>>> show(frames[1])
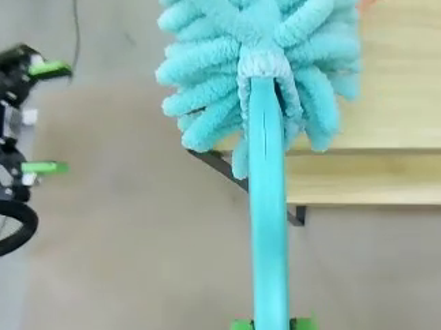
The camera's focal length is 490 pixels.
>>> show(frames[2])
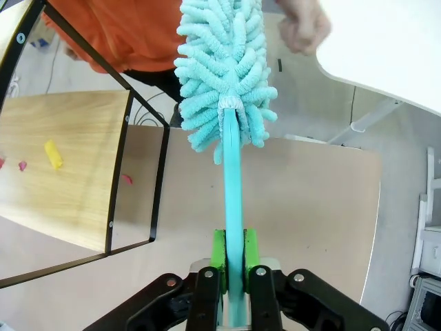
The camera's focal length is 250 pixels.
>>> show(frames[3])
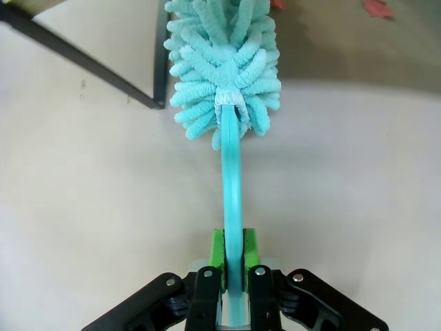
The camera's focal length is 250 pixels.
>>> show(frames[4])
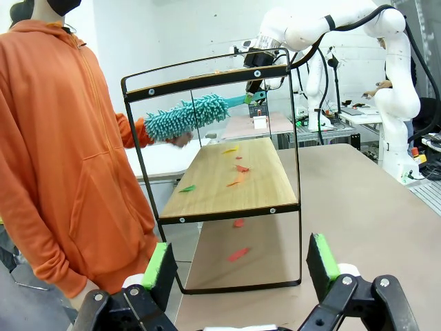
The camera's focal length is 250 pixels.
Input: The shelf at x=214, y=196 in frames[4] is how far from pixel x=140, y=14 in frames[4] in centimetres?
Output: 298.7 cm
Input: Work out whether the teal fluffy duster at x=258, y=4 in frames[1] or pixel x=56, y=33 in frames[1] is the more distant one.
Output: pixel x=56, y=33 in frames[1]
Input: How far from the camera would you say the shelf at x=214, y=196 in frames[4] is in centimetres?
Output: 38.4 cm
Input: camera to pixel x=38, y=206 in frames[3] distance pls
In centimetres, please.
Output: 22.9 cm
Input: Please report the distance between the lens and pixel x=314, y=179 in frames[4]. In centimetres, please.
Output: 75.7 cm
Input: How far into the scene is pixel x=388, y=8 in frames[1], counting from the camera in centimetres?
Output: 24.7 cm
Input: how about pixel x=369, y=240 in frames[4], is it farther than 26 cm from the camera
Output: yes
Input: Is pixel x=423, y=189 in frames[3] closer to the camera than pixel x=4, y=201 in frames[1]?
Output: yes
